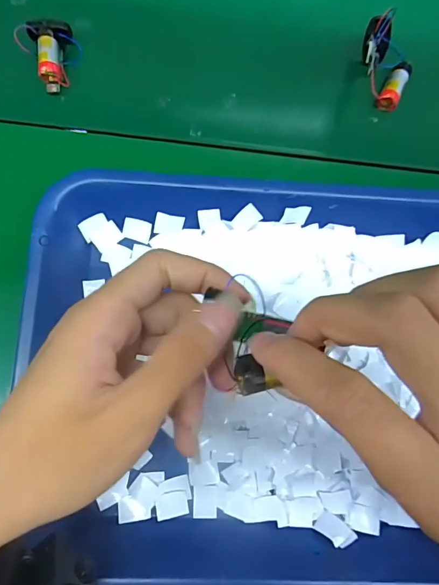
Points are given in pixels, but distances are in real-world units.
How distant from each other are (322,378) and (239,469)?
0.541ft

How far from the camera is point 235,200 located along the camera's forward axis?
0.28 metres

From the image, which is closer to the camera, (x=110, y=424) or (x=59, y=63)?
(x=110, y=424)

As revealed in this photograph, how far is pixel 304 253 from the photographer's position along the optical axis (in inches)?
11.49

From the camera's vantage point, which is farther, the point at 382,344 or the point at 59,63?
the point at 59,63

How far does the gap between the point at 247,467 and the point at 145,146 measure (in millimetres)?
496

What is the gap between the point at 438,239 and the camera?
30.2 centimetres

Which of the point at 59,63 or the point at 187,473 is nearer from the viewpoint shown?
the point at 187,473

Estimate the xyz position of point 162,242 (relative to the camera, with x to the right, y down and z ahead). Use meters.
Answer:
(-0.041, -0.036, 0.291)

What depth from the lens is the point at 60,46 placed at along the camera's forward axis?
0.32m

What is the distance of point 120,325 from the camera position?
15.8 cm

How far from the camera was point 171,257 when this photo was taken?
0.587 feet

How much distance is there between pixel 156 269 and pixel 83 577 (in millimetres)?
154

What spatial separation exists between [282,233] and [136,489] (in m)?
0.20

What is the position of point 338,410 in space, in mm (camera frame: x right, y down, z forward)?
(36, 35, 121)

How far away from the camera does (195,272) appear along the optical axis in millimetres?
181

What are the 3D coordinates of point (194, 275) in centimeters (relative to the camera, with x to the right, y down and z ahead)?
(-1.1, -0.8, 18.1)

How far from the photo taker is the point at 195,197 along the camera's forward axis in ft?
0.91

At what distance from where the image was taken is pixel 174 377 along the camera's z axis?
150 mm

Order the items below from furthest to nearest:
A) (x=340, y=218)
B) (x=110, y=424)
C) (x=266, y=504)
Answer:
1. (x=340, y=218)
2. (x=266, y=504)
3. (x=110, y=424)

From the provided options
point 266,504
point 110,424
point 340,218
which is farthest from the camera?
point 340,218

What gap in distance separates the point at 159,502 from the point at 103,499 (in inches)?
1.41

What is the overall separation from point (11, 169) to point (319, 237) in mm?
393
